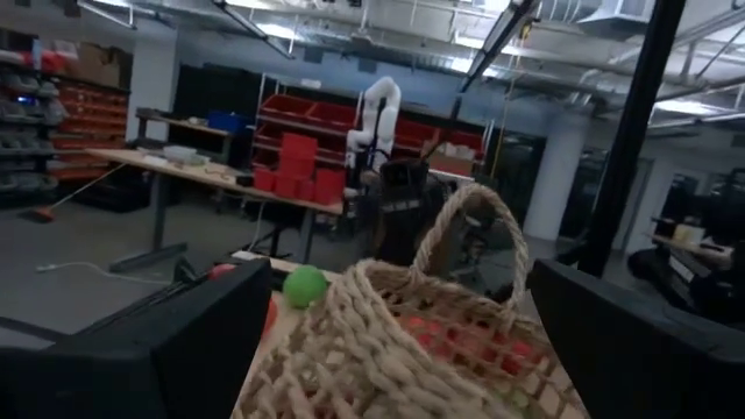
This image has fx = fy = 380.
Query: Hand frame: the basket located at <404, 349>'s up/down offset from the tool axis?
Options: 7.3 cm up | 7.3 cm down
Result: 7.3 cm down
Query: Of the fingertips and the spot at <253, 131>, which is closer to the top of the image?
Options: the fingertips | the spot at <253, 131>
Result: the spot at <253, 131>
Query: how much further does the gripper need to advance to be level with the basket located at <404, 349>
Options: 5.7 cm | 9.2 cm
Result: 5.7 cm
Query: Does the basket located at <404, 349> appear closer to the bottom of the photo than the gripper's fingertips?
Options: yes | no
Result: yes
